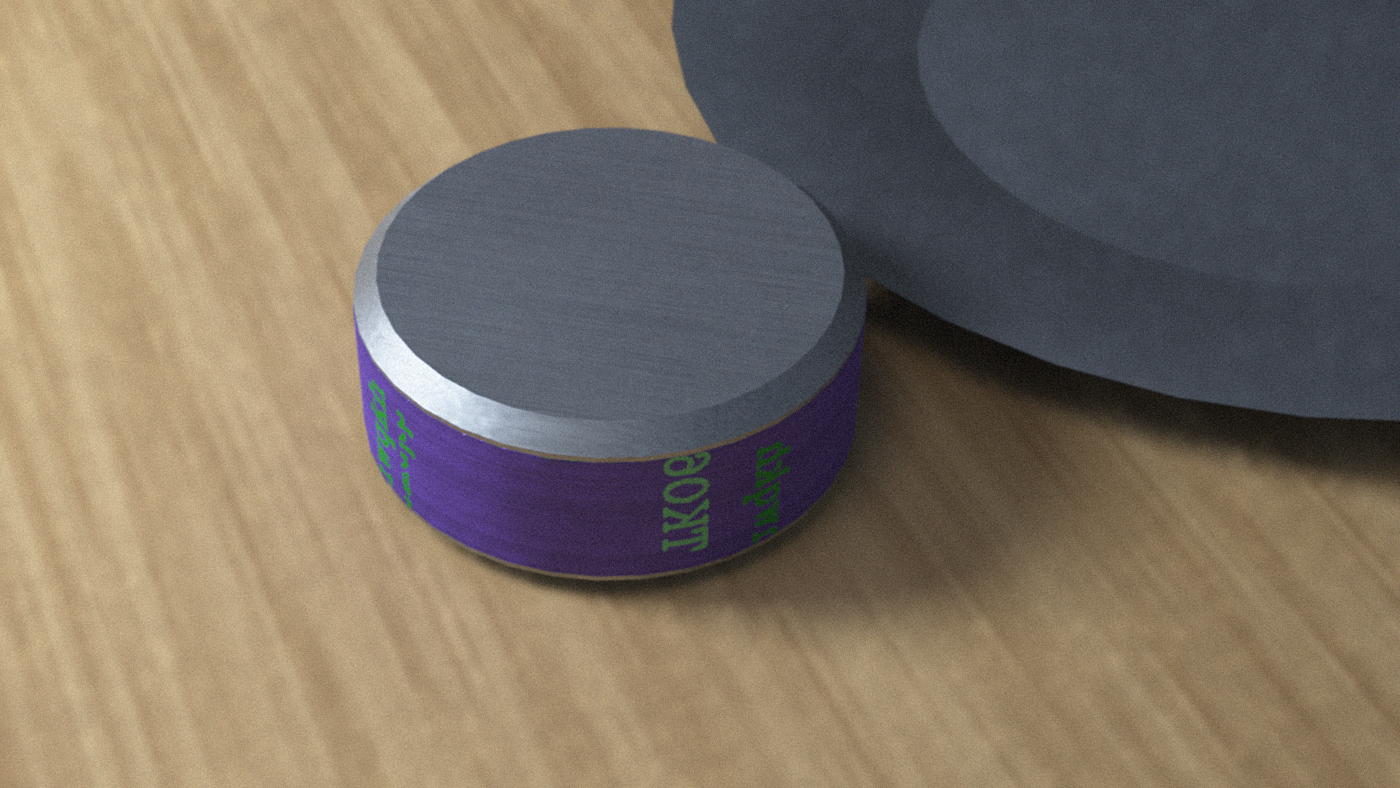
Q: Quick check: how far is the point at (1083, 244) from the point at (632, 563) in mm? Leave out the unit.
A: 120
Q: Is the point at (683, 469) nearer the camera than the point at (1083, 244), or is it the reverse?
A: point at (683, 469)
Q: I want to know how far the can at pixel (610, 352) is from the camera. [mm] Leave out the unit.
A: 369
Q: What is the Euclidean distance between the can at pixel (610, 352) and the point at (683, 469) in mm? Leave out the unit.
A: 23
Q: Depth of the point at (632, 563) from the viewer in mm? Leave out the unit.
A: 373
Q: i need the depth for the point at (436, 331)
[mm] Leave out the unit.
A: 372
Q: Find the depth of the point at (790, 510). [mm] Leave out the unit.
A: 382
